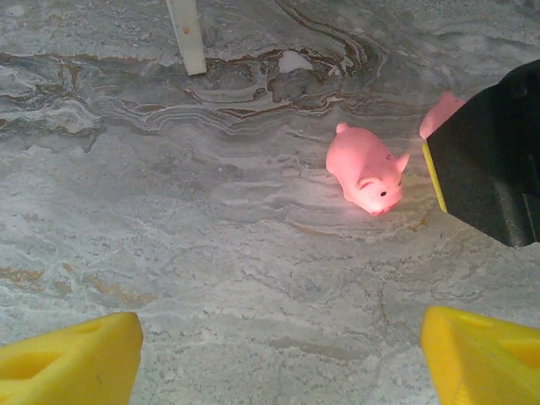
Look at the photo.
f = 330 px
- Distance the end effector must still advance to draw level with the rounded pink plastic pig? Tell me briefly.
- 8 centimetres from the fingertips.
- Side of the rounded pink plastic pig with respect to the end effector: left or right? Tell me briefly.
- From what I can see, right.
